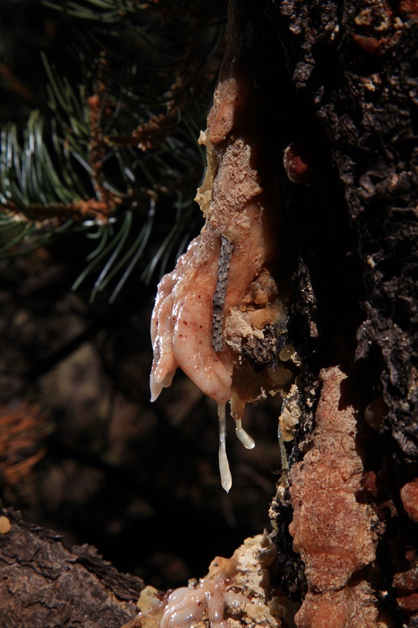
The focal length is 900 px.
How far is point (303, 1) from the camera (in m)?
0.25
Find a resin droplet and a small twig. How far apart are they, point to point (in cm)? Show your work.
Resin droplet: pixel (223, 451), depth: about 31.0 cm
Small twig: pixel (221, 292), depth: about 29.4 cm
Difference across the image: about 5.4 cm
Depth difference = 31.0 - 29.4 = 1.6 cm
Straight-line distance = sqrt(difference across the image^2 + depth difference^2) = sqrt(5.4^2 + 1.6^2) = 5.6 cm
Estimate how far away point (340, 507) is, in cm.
27.0
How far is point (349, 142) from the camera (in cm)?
24.8
